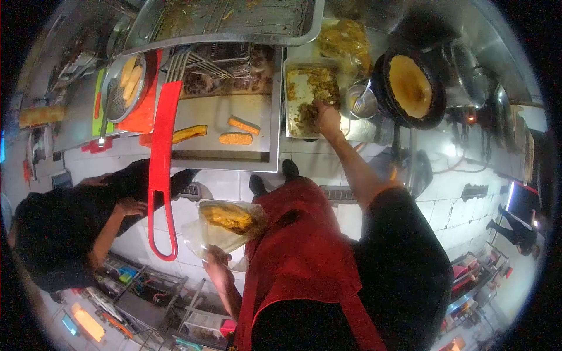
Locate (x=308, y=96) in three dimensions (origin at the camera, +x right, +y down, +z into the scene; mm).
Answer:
(121, -306, 640)

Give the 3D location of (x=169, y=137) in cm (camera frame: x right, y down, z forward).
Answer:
(-12.3, -4.5, 17.5)

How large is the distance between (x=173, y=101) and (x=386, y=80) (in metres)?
0.629

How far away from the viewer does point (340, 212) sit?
1424mm

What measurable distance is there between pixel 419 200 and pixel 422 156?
925 mm

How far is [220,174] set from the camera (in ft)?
4.766

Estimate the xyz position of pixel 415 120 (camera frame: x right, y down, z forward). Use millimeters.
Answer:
(513, -206, 499)

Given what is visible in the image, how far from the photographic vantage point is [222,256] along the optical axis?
430mm

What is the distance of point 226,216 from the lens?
49.3cm

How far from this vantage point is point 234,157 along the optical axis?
55.1 centimetres

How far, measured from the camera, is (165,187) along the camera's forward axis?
17.4 cm

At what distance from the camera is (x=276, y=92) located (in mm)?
431

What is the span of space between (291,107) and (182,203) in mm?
1284

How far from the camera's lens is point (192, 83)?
1.731 feet

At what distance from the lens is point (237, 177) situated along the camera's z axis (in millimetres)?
1415
